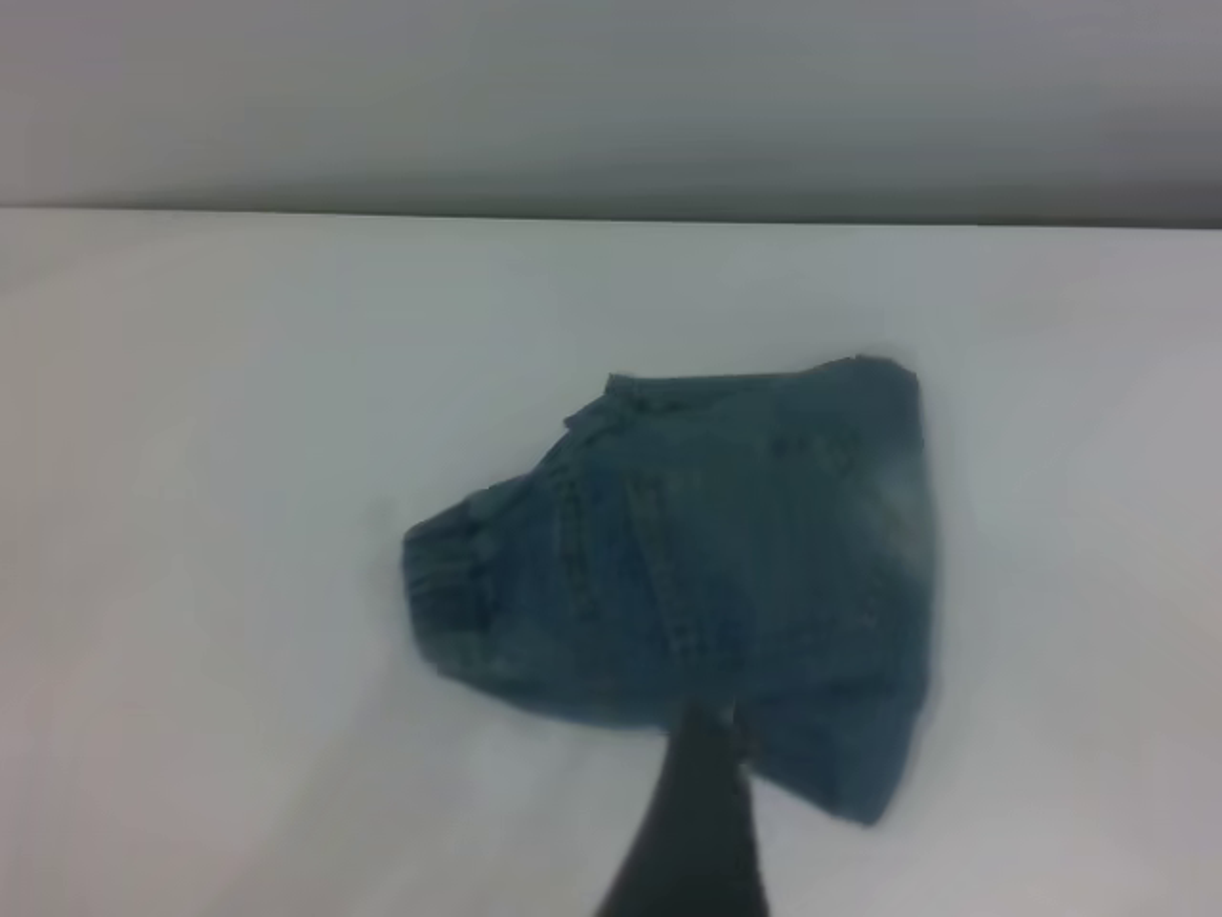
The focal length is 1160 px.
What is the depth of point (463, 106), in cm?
79.3
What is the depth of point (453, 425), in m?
0.781
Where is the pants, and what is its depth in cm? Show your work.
Pixel: (705, 554)
Opposite edges: (630, 724), (750, 375)
Size in the image = √((750 - 630)² + (724 - 375)²) = 369 px
Actual size ≈ 21.5 cm
Distance from the camera = focal length × actual size / size in the image = 1160 × 21.5 / 369 = 67.6 cm
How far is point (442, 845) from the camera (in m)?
0.677
